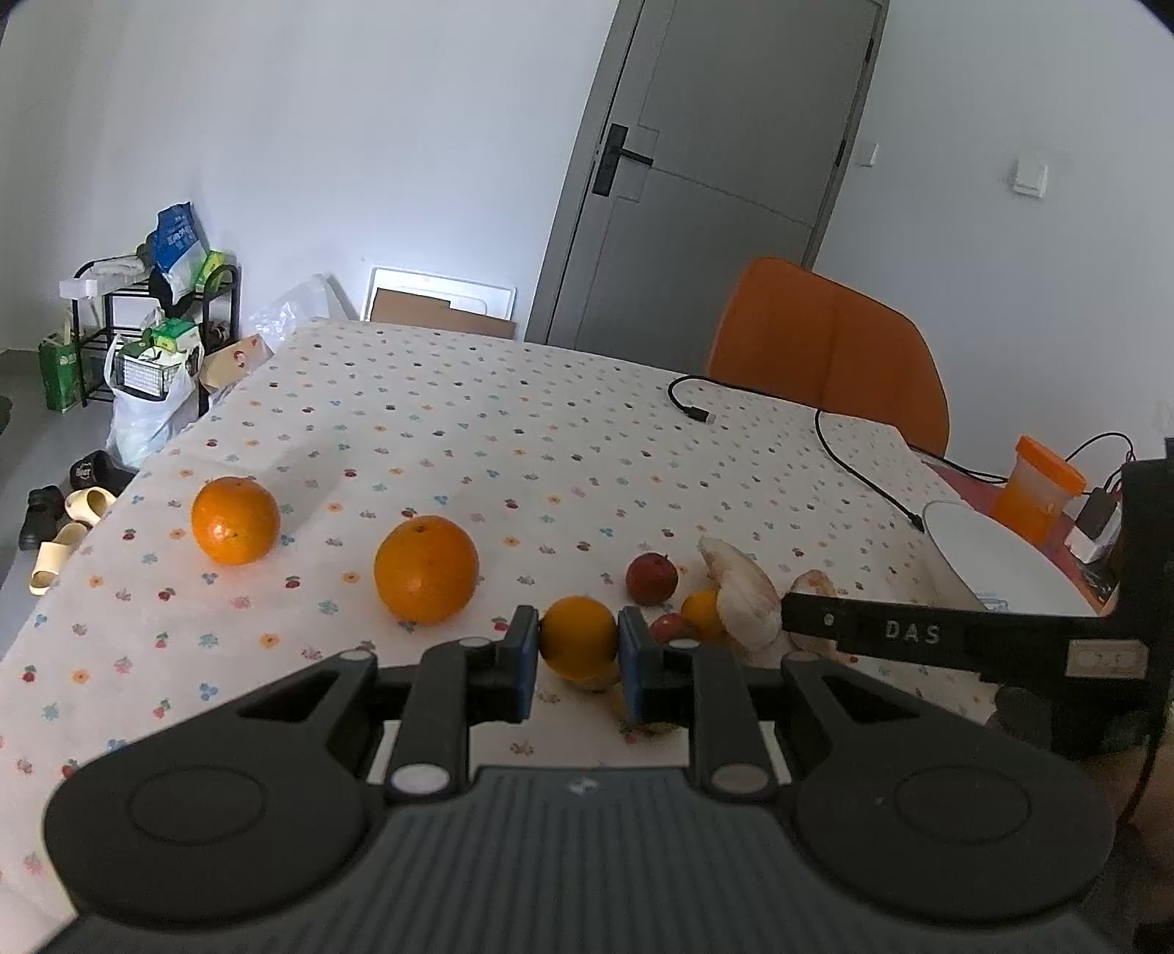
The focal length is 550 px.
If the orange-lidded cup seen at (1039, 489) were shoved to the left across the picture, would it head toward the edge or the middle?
The middle

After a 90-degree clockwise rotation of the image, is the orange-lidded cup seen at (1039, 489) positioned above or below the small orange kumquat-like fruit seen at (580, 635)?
Below

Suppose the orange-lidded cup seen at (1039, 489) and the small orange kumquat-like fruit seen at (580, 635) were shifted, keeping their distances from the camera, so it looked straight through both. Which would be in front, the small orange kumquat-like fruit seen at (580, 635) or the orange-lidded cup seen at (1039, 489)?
The small orange kumquat-like fruit

